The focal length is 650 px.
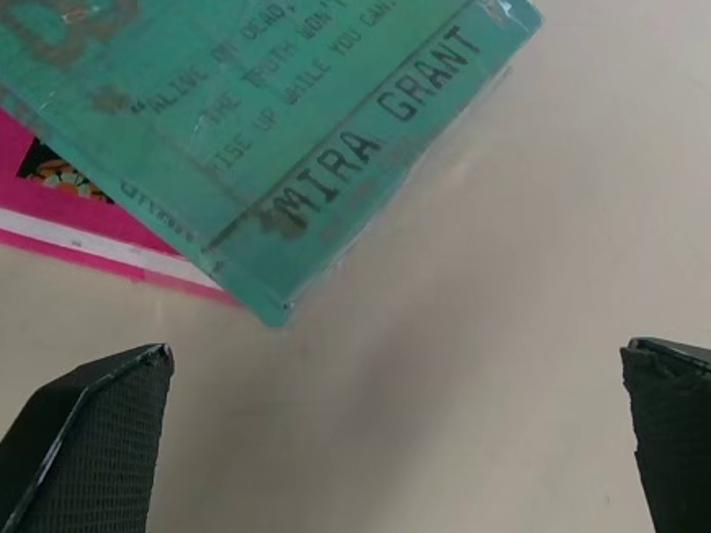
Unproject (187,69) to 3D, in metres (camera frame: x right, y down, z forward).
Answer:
(-0.045, -0.053, 0.174)

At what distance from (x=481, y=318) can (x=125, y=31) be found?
0.138m

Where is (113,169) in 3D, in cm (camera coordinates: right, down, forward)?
(-5.9, -2.4, 15.7)

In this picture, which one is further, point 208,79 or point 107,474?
point 208,79

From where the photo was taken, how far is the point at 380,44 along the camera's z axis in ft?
0.666

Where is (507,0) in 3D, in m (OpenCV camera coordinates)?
(0.054, -0.095, 0.237)

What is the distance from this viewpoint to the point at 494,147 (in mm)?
246

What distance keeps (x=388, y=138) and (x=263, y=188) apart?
0.043 metres

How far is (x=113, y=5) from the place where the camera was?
174mm

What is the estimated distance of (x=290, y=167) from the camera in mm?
173

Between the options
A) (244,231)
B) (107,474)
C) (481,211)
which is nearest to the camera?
(107,474)

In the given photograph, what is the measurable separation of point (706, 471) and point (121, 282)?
0.532ft

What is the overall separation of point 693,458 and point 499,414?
0.411 feet

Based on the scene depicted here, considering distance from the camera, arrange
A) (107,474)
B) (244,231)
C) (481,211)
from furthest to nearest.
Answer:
(481,211) → (244,231) → (107,474)

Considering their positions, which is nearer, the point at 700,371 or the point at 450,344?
the point at 700,371

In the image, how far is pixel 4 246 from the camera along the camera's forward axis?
18.9 cm

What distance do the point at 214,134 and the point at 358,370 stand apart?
8.3 cm

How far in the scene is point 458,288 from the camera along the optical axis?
0.220 m

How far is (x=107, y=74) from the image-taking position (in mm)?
165

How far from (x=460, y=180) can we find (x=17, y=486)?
19.8cm

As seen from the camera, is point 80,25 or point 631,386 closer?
point 631,386

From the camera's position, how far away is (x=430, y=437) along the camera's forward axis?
0.646 ft

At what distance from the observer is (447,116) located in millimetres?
202
